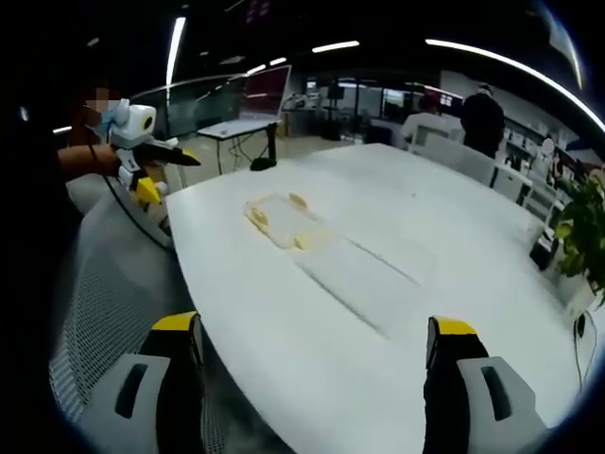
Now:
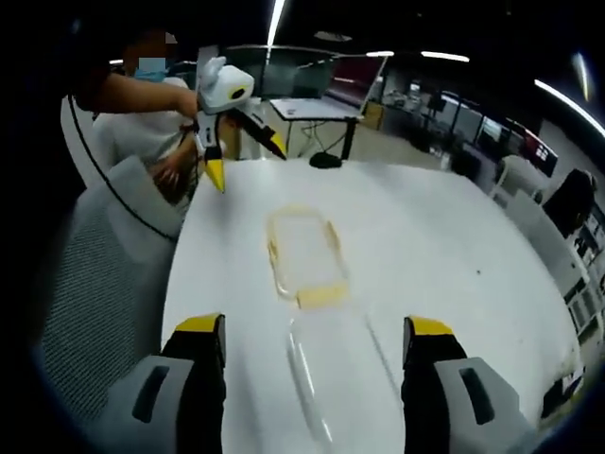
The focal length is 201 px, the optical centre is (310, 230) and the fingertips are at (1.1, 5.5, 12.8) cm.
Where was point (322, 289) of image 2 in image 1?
[309, 234]
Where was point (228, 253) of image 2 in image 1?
[222, 238]
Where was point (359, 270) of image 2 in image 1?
[328, 216]
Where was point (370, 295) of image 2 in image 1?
[346, 228]
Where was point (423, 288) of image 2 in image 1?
[382, 215]
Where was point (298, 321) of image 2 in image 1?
[304, 256]
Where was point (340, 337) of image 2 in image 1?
[341, 256]
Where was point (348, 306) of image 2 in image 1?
[333, 238]
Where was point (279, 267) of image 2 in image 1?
[269, 231]
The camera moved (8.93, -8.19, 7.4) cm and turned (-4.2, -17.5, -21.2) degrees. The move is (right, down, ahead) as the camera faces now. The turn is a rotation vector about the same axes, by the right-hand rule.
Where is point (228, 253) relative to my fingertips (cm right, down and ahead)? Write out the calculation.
Same point in image 1: (222, 238)
Lens distortion: small
With the camera's turn undone = (222, 238) rotated by (4.2, 17.5, 21.2) degrees = (292, 204)
Parallax in x = 292 - 228 = 64 px
Pixels from centre = 292 - 310 = -18 px
Depth = (focal length × move right - pixels from centre × move ahead) / parallax = (201 × 8.93 - (-18) × 7.4) / 64 = (1794.93 - (-133.2)) / 64 = 1928.13 / 64 = 30.1 cm
Right of the camera ≈ -13.1 cm
Down from the camera ≈ 3.7 cm
Offset = (right, down, depth) - fingertips = (-13.1, 3.7, 30.1) - (1.1, 5.5, 12.8) = (-14.2, -1.8, 17.3) cm
Between the fingers? no
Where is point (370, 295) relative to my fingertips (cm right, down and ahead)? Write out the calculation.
Same point in image 1: (346, 228)
Lens distortion: too large to triangulate
Depth by eye ≈ 26.9 cm
Right of the camera ≈ 8.6 cm
Down from the camera ≈ 9.4 cm
Offset = (right, down, depth) - fingertips = (8.6, 9.4, 26.9) - (1.1, 5.5, 12.8) = (7.5, 3.9, 14.1) cm
Between the fingers? no
